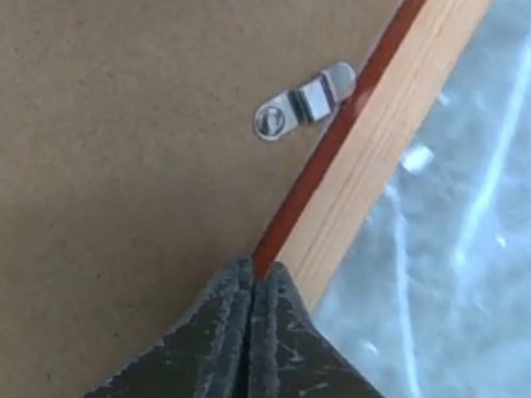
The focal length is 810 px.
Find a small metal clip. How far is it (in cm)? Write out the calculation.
Location: (301, 105)
Edge pixels: (255, 132), (353, 78)
Apparent size = sqrt((353 - 255)^2 + (132 - 78)^2) = 112 px
Physical size: about 2.4 cm
Distance = focal length * physical size / apparent size = 810 * 2.4 / 112 = 17.4 cm
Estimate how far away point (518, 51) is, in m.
0.199
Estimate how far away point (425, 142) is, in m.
0.190
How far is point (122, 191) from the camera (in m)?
0.149
